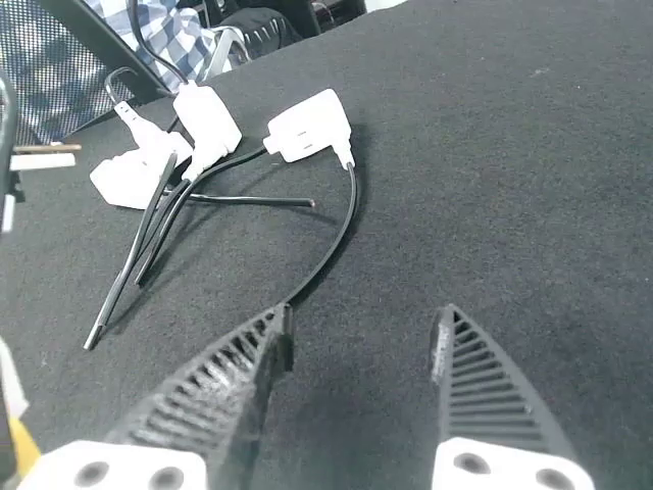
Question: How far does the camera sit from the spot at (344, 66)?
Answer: 34.8 centimetres or so.

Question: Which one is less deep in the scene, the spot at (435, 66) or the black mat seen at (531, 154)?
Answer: I'd say the black mat seen at (531, 154).

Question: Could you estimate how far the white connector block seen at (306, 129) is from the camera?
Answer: Depth: 28.7 centimetres.

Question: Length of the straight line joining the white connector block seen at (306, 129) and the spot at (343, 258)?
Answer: Roughly 9.1 centimetres.

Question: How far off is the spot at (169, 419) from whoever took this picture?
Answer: 9.1 centimetres.

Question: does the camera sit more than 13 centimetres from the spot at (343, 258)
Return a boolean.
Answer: True

